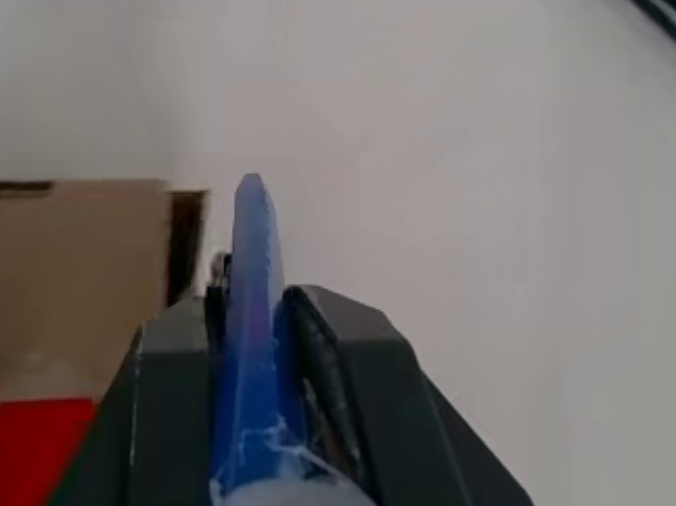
Prompt: What distance separates the point at (308, 438) from the camera, in meters? Round it. Tell me briefly.
Response: From where the picture was taken, the point at (308, 438) is about 0.07 m away.

Prompt: What's the distance from my viewpoint to the point at (231, 504), in meters? Round it. Tell me briefly.
Response: Seen from the camera, the point at (231, 504) lies at a depth of 0.06 m.

Prompt: Check whether the point at (660, 53) lies at a greater depth than the point at (84, 454). Answer yes or no.
Response: Yes.

Prompt: How far away from the viewer does the point at (312, 440) sit, in meters? Round it. Tell me briefly.
Response: The point at (312, 440) has a depth from the camera of 0.07 m.

Prompt: Based on this photo, what's the distance between the point at (312, 440) and the point at (84, 454), in meters? Round it. Tell me briefly.
Response: distance from the point at (312, 440) to the point at (84, 454) is roughly 0.02 m

